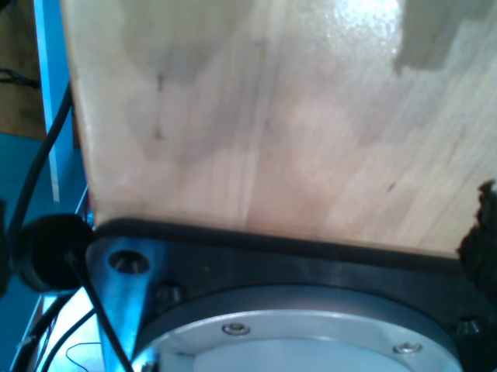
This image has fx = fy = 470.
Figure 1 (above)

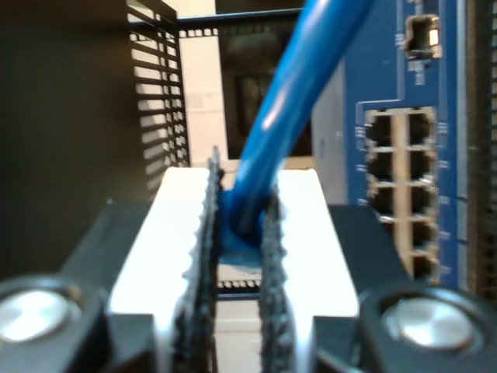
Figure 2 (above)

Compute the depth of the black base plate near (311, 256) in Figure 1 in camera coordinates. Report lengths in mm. It's roughly 135 millimeters from the lens.
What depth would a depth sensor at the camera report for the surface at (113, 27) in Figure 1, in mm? The depth is 94 millimeters.
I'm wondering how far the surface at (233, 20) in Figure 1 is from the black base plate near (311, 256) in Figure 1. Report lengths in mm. Just about 71 millimeters.
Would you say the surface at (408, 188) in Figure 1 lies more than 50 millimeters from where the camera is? yep
